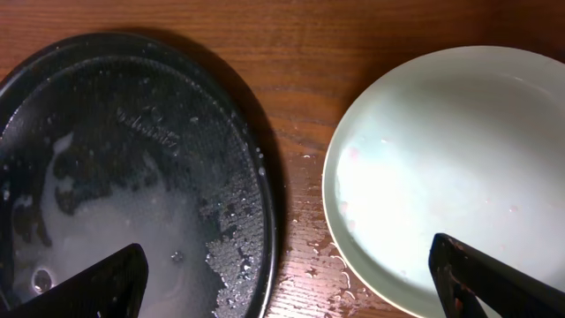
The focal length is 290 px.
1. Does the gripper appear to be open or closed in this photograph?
The gripper appears to be open, as its two fingers are spread apart.
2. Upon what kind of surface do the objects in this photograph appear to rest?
The objects rest on a brown wooden surface.
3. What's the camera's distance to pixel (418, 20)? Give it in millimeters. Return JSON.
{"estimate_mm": 220}
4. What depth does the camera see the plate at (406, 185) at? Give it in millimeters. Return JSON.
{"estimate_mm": 215}
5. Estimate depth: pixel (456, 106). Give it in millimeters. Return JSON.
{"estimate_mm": 207}
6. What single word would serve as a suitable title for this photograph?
Dishware
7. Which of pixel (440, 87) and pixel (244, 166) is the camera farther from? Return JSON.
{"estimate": "pixel (244, 166)"}
